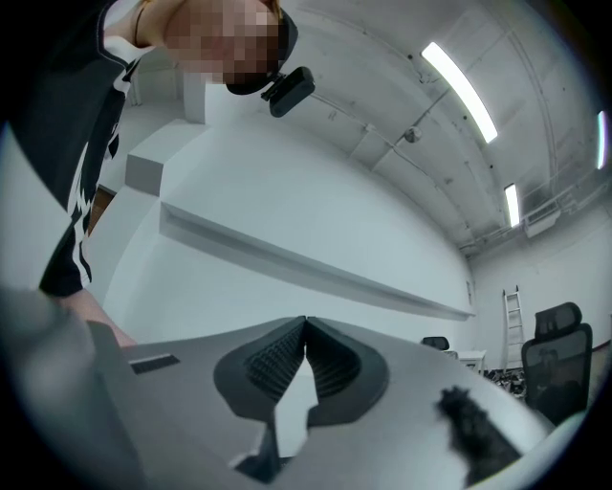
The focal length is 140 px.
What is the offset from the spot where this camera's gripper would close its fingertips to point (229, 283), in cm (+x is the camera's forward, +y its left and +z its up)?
(62.1, 42.3, -16.5)

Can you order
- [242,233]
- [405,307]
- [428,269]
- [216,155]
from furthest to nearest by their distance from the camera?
[428,269] → [405,307] → [216,155] → [242,233]

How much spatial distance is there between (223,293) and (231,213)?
0.452m

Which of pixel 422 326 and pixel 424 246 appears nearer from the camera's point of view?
pixel 422 326

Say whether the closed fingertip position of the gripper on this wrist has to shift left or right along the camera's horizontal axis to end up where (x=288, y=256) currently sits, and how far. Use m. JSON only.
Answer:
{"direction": "left", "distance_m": 0.113}

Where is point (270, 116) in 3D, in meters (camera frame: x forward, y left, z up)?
(1.395, 0.460, 1.569)

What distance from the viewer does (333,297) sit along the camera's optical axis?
968 mm

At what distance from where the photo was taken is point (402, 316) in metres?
1.189

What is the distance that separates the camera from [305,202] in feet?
3.395

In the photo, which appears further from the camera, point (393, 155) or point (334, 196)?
point (393, 155)

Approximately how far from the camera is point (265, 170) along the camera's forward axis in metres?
1.010

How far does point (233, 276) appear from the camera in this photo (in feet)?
2.463

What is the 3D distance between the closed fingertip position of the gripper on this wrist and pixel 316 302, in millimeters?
862

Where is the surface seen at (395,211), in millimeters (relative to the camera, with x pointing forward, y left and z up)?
(1580, -1070, 406)

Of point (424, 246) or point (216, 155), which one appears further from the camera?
point (424, 246)

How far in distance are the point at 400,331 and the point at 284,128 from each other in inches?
96.19

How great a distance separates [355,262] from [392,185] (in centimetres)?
161.3

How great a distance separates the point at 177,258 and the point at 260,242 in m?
0.498

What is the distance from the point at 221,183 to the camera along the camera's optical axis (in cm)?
82.7

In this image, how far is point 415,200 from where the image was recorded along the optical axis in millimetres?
1974

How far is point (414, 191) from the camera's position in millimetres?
1849

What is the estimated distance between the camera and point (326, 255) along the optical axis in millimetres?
926

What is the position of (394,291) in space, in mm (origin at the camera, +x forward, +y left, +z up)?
(1140, -773, -420)

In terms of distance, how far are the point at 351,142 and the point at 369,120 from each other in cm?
36.2

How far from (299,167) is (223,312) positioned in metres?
1.210

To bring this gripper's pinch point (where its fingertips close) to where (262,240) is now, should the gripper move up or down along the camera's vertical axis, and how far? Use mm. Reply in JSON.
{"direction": "up", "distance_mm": 73}

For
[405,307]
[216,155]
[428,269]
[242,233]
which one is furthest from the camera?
[428,269]
